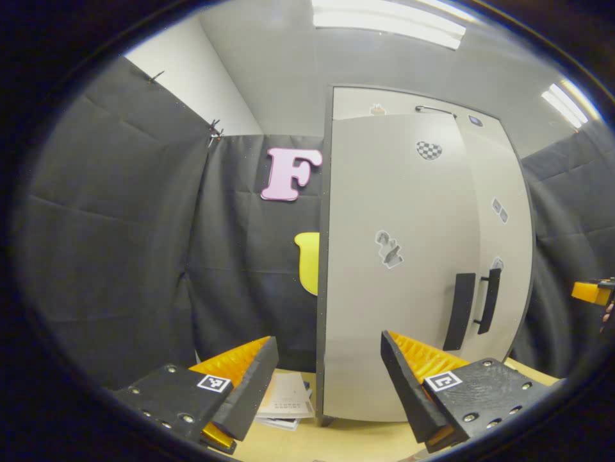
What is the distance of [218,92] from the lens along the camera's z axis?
154.7cm

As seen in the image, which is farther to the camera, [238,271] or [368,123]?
[238,271]

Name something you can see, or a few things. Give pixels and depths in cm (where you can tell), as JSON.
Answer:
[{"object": "cabinet", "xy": [419, 256], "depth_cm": 29.3}, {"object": "wooden counter", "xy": [336, 442]}]

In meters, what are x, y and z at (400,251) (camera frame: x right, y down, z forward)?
(0.152, 0.037, 0.308)

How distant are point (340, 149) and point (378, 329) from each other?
39.3cm

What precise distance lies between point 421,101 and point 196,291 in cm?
115.7

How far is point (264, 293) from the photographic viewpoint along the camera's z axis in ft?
2.74

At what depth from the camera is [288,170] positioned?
1006 millimetres

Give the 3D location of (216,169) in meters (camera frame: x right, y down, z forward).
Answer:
(-0.505, -0.384, 0.999)

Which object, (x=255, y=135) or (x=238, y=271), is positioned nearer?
(x=238, y=271)

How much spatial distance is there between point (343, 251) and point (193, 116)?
1162 mm

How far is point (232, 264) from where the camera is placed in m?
0.86

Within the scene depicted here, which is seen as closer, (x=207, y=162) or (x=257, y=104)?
(x=207, y=162)

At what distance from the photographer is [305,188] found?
0.98 metres

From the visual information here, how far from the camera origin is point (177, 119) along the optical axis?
73.2cm

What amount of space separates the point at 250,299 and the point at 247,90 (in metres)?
2.68

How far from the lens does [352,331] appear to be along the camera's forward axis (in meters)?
0.32

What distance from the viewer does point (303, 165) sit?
1.01 m
